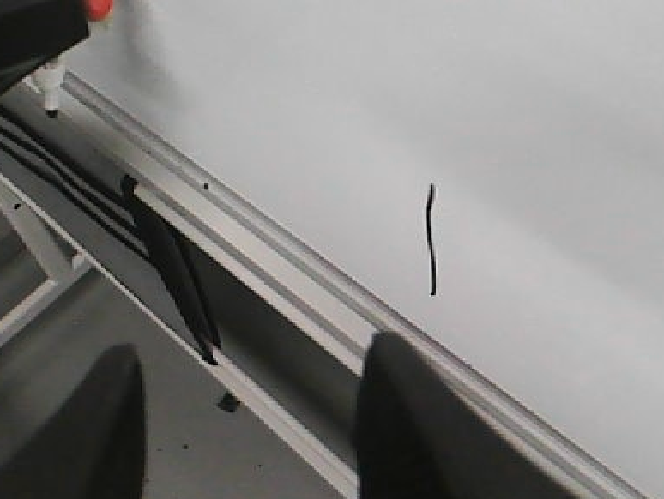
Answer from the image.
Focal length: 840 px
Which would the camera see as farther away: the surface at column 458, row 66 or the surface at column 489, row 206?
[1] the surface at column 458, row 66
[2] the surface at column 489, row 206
[2] the surface at column 489, row 206
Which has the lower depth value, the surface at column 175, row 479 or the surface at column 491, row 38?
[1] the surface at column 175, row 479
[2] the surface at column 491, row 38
[2] the surface at column 491, row 38
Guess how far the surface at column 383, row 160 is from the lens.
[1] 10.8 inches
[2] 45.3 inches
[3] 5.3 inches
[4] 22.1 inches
[1] 10.8 inches
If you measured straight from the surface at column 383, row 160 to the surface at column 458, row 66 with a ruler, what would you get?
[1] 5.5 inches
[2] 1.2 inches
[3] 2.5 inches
[3] 2.5 inches
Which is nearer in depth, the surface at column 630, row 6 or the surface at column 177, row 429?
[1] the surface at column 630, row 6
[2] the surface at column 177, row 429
[1] the surface at column 630, row 6
